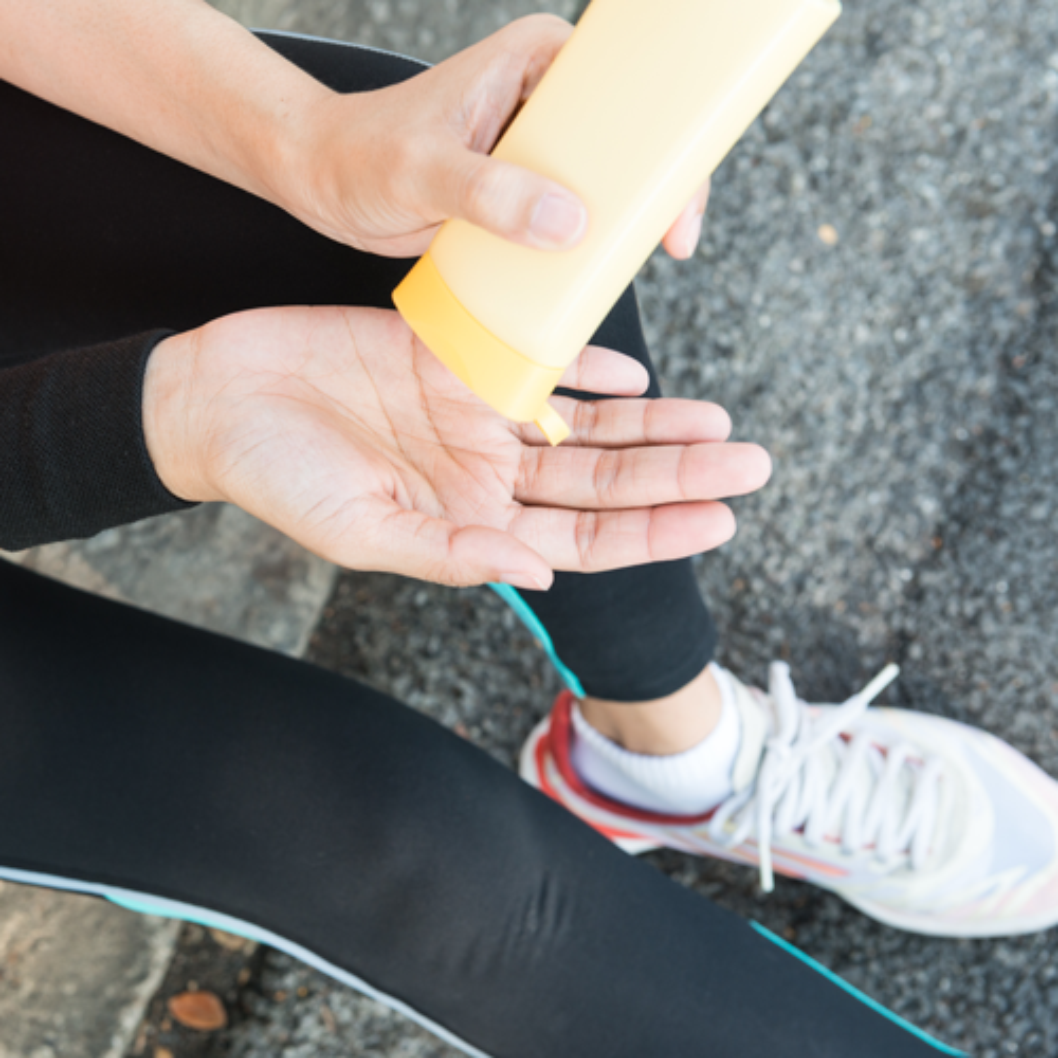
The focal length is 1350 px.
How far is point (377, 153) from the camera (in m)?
0.368
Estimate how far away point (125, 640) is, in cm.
42.5
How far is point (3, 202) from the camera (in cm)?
42.5
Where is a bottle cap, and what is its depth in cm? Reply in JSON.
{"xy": [479, 352], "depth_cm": 37.6}
